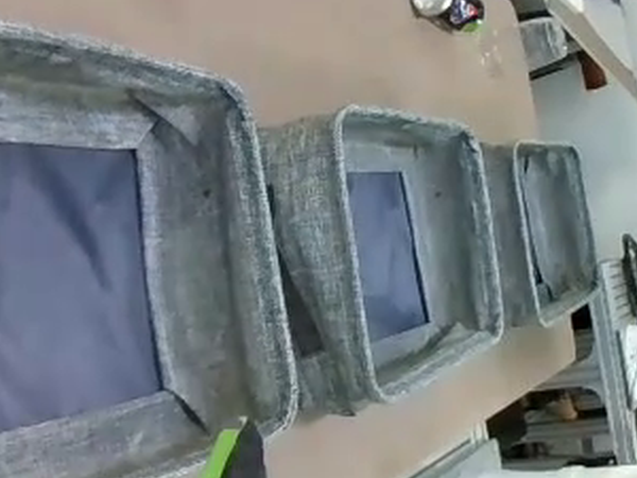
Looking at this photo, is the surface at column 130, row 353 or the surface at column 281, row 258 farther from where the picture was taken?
The surface at column 281, row 258

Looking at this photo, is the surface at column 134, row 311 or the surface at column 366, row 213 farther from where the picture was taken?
The surface at column 366, row 213

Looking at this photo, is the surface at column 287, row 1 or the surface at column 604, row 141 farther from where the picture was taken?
The surface at column 604, row 141

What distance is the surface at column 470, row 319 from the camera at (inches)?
30.6 inches

